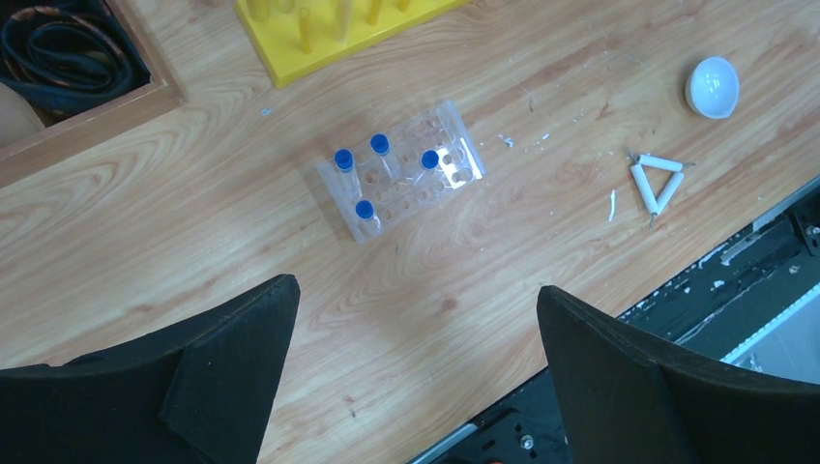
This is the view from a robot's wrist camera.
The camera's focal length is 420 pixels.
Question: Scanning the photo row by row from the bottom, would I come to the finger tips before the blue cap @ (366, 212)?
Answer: yes

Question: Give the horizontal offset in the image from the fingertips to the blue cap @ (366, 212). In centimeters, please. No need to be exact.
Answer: left 4cm

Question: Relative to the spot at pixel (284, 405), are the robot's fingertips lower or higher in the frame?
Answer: higher

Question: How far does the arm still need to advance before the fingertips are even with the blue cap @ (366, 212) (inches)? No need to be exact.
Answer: ~5in

